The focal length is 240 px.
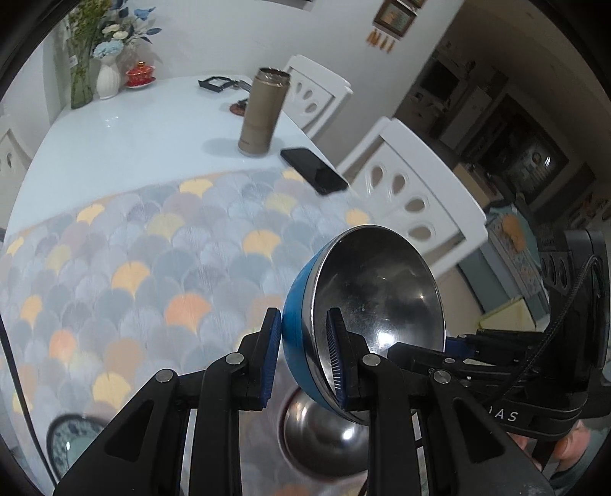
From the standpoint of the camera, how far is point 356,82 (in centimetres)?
102.0

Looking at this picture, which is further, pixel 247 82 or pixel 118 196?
pixel 247 82

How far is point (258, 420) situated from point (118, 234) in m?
0.306

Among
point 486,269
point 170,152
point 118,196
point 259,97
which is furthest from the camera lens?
point 486,269

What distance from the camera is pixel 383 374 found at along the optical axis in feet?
0.224

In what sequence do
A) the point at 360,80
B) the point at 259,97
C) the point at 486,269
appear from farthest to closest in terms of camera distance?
the point at 486,269
the point at 360,80
the point at 259,97

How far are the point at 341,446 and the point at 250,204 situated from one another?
1.180 feet

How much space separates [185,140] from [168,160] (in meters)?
0.080

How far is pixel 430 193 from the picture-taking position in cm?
42.9

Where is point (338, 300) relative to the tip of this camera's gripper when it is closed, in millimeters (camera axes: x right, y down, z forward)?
(26, -3, 31)

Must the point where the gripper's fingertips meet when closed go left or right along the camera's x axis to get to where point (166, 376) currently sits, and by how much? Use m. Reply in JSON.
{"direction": "left", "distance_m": 0.046}

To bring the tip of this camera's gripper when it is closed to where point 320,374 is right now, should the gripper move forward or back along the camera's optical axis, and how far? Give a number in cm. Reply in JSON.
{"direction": "back", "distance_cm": 3.7}

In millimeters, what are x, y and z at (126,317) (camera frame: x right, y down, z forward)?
(-211, 75, 214)

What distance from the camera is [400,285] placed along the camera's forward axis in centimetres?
16.8

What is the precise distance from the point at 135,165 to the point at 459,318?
1963 millimetres

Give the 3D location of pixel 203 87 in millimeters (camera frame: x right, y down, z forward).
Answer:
(-335, -565, 592)

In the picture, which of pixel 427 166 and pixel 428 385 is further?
pixel 427 166

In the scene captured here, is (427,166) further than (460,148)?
No

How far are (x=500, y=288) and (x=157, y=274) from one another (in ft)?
6.852

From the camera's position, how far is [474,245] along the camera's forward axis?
1.216 feet

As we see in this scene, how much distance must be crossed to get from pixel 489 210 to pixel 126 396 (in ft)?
7.364

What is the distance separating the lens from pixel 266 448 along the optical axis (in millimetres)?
193

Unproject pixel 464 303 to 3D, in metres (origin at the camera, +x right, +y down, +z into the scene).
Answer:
(1.308, 0.388, 1.540)

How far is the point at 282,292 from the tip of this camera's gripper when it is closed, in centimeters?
17.7

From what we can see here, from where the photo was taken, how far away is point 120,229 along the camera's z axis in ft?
0.862

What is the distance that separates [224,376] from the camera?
2.63 inches

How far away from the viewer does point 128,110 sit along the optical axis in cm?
42.8
